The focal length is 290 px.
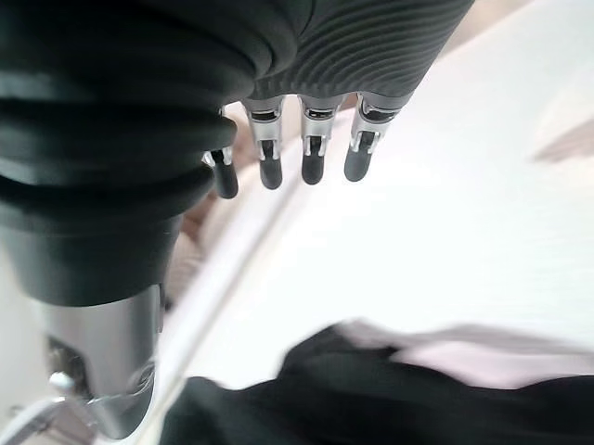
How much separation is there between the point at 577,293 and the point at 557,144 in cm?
13.6

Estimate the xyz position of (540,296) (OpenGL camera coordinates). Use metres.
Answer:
(0.166, -0.039, -0.189)

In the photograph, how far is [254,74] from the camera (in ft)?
0.23

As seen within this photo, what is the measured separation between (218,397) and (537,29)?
1.759 feet

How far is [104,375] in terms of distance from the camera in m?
0.07

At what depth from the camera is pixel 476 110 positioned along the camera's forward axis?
359mm

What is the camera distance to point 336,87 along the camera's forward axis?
0.09 metres

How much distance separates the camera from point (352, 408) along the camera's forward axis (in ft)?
0.56

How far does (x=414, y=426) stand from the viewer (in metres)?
0.15

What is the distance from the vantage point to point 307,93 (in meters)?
0.10

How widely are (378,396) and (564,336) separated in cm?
11.3

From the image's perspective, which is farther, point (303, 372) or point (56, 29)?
point (303, 372)

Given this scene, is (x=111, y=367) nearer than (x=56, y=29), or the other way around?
(x=56, y=29)

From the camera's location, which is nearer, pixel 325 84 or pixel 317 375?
pixel 325 84

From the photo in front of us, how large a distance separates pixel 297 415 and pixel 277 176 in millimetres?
147

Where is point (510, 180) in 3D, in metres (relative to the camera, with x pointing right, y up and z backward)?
(0.199, 0.048, -0.259)

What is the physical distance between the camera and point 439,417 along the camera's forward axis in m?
0.15

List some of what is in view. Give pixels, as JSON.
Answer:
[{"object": "black garment", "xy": [371, 398]}]
